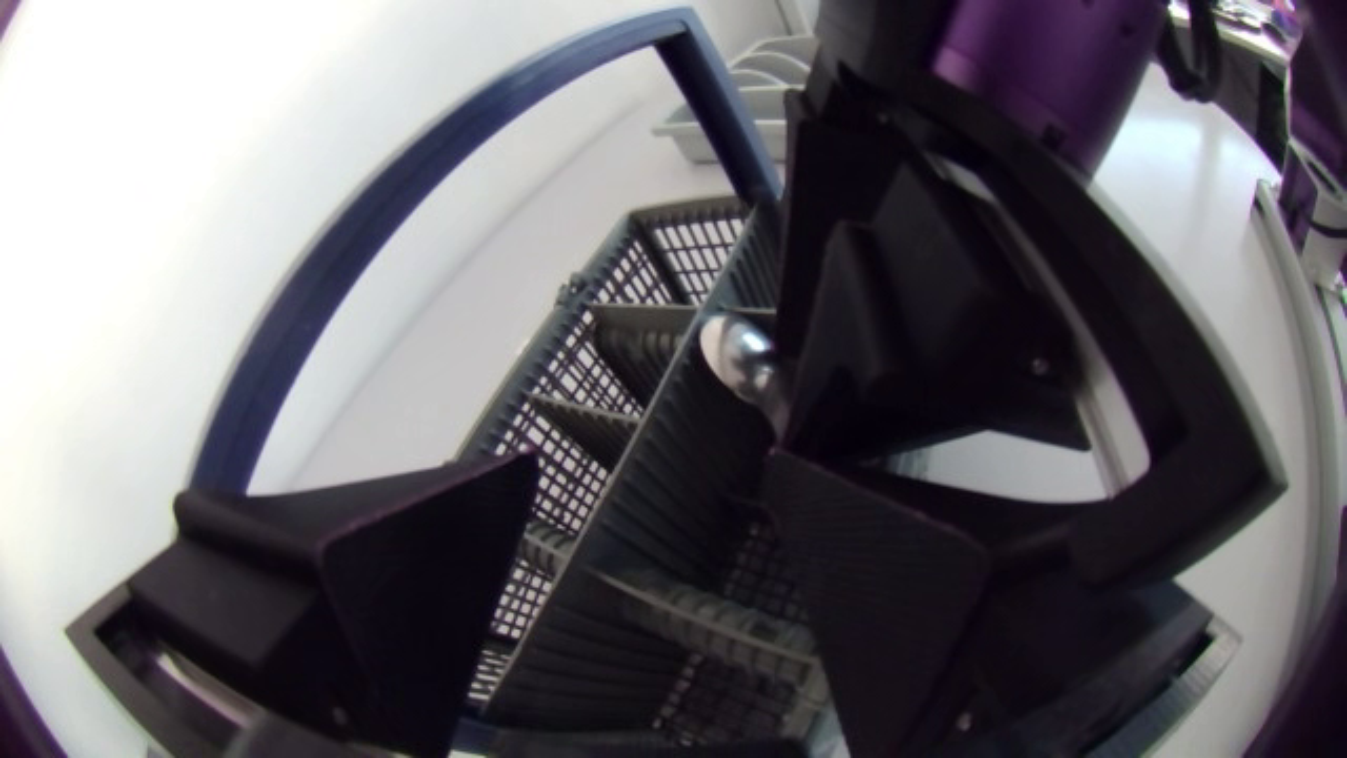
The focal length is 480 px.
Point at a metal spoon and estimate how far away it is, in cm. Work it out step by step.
Position in the image: (737, 348)
Endpoints: (731, 391), (773, 349)
Size in pixels = √((773 - 731)² + (391 - 349)²) = 59 px
True size ≈ 1.8 cm
Depth = focal length · true size / size in pixels = 480 · 1.8 / 59 = 14.6 cm
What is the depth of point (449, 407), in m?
0.39
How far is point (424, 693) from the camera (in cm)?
5.2
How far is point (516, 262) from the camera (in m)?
0.52
